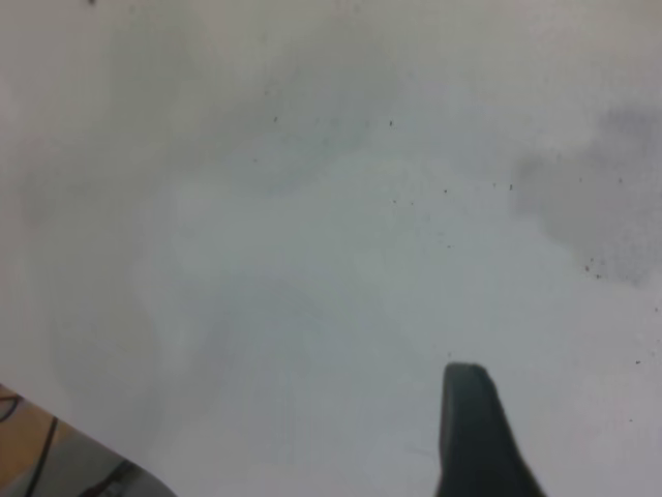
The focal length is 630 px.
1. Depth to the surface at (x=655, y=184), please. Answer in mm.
I'd say 199 mm.
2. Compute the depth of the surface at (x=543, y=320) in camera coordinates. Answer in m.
It's 0.230 m away.
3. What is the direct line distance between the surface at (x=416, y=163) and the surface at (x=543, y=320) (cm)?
I'd say 7.3 cm.
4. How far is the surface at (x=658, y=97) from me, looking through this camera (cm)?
Roughly 19.0 cm.
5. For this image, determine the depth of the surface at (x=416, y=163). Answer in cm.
Looks like 22.7 cm.
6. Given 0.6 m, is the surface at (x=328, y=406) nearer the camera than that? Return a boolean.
true
